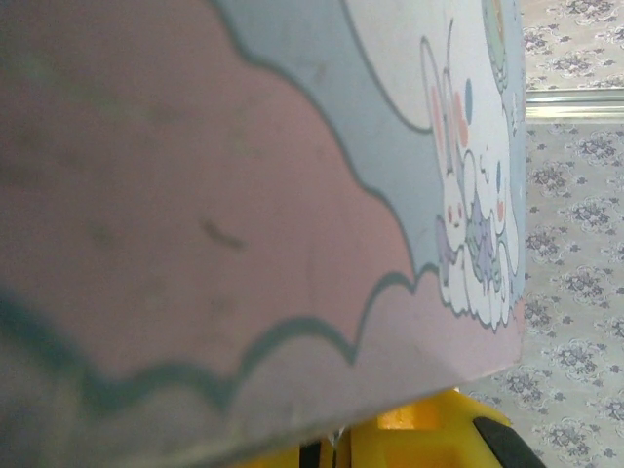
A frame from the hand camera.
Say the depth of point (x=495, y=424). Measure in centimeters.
6.1
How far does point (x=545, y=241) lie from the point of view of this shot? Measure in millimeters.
630
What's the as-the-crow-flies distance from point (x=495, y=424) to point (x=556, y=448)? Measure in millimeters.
657
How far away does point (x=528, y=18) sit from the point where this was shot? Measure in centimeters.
51.9
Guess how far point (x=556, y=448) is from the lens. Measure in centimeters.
55.7
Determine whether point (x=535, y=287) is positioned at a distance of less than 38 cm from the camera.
Nope.
